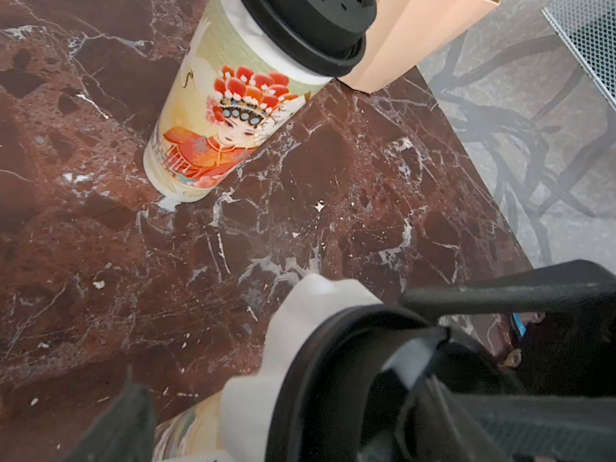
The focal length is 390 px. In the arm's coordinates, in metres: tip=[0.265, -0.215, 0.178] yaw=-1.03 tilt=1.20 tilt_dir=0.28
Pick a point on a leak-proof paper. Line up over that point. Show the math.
Leak-proof paper: at (299, 318)
Where the gripper would land: (281, 404)
Error right in the picture ≈ 0.013 m
Error up in the picture ≈ 0.026 m
Picture right, in the arm's axes = (cos(yaw), sin(yaw)) = (cos(-1.03), sin(-1.03)) = (0.515, -0.857)
Picture up, in the arm's axes = (-sin(yaw), cos(yaw)) = (0.857, 0.515)
Move = error right × picture right + error up × picture up = 0.013 × (0.515, -0.857) + 0.026 × (0.857, 0.515) = (0.029, 0.002) m
Goal = tip + move = (0.265, -0.215) + (0.029, 0.002) = (0.294, -0.213) m
Length of the move = √(0.029² + 0.002²) = 0.029 m
Already lined up (within 0.02 m)? 0.029 ≥ 0.02, so no
